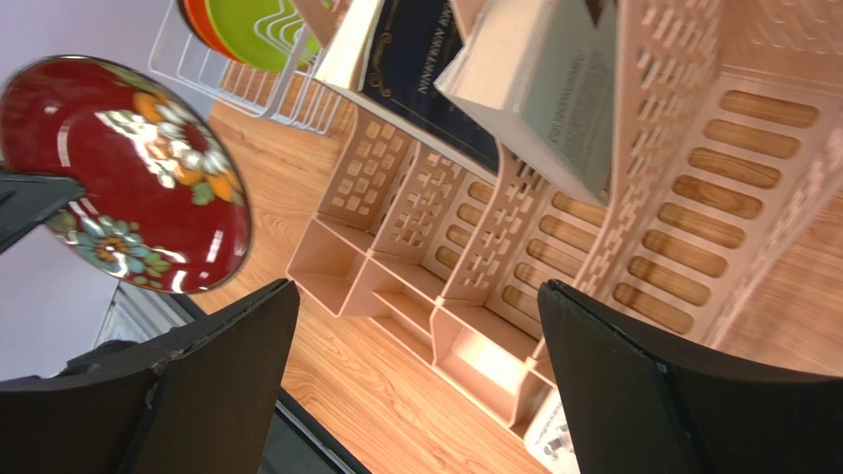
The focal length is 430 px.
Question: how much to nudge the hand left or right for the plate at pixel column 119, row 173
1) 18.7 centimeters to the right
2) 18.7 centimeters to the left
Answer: 2)

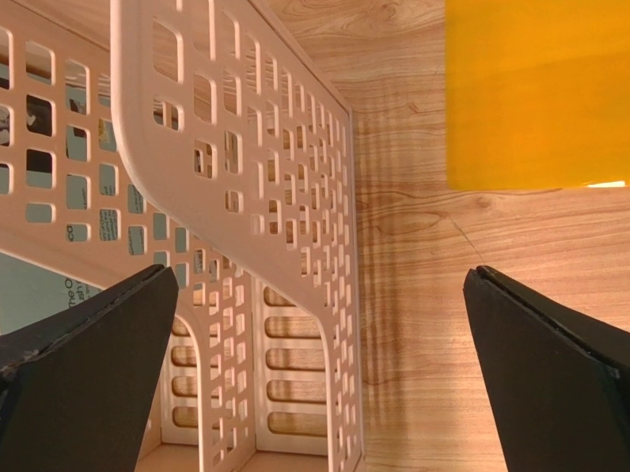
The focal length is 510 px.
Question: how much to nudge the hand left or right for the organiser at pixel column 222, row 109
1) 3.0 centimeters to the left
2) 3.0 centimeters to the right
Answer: 1)

